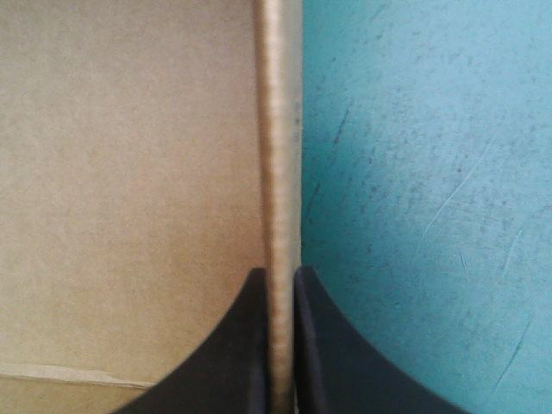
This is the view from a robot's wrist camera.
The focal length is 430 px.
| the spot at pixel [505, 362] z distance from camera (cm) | 24.5 |
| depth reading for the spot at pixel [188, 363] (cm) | 7.4 |
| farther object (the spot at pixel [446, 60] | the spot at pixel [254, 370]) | spot at pixel [446, 60] |
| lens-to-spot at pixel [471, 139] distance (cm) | 26.6 |
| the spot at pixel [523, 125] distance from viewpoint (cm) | 25.9 |
